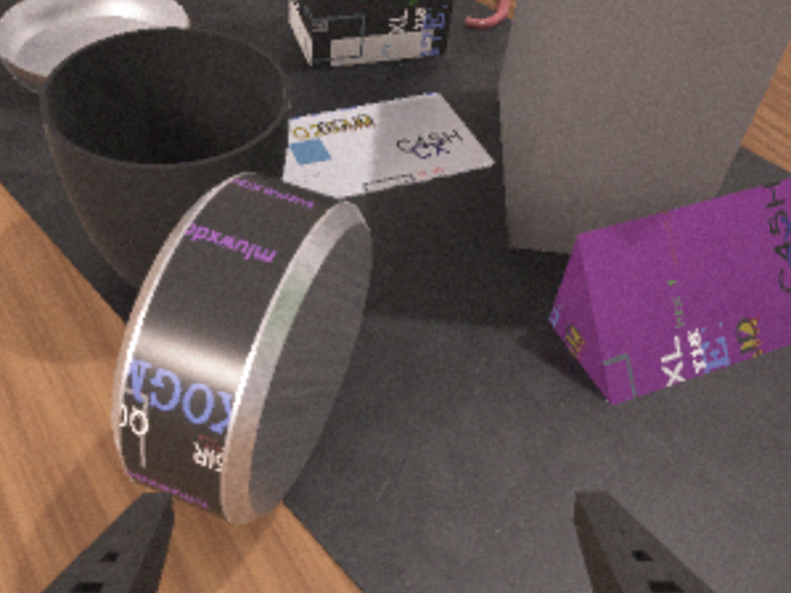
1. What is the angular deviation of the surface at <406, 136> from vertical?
90 degrees
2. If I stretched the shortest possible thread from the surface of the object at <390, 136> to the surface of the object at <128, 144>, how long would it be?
1.8 centimeters
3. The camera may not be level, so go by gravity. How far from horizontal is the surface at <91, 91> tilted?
87 degrees
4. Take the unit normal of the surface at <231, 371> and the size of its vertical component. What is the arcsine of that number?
45 degrees
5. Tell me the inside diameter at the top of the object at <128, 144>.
7.2 centimeters
